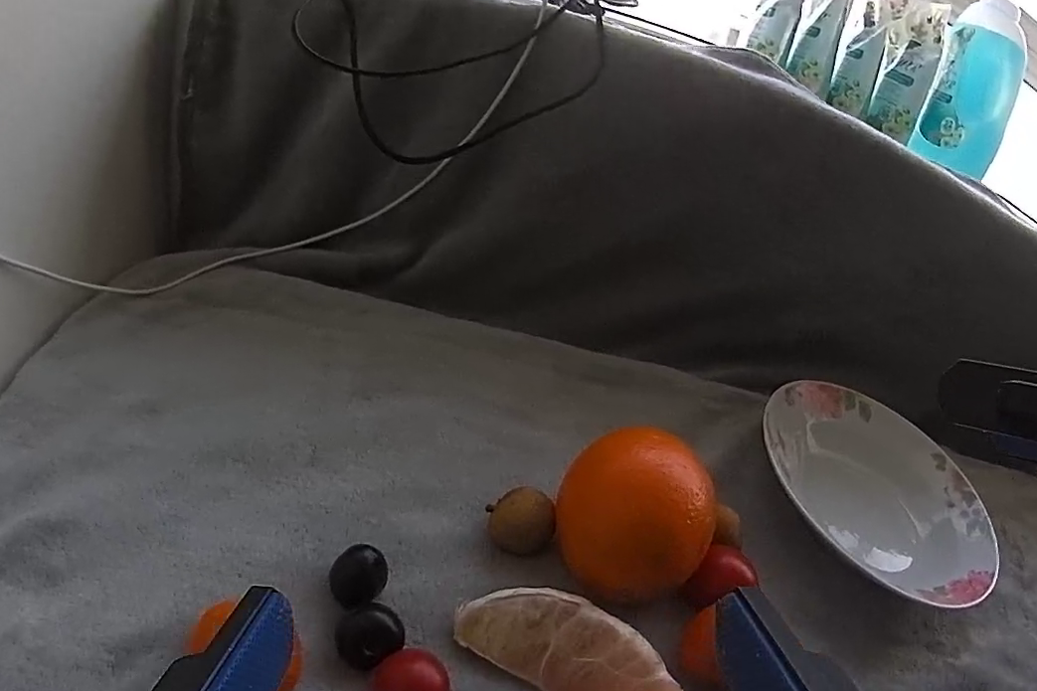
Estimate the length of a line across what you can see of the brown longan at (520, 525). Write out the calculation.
Physical size ~ 2.8 cm
Edge pixels: (520, 486), (520, 556)
Size in pixels = 556 - 486 = 70 px
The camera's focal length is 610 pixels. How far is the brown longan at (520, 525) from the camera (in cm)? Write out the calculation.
Distance = focal length * physical size / size in pixels = 610 * 2.8 / 70 = 24.4 cm
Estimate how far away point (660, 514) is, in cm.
21.4
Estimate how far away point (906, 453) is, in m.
0.348
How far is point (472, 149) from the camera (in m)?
0.339
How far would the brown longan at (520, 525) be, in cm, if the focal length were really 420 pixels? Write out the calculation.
Distance = focal length * physical size / size in pixels = 420 * 2.8 / 70 = 16.8 cm
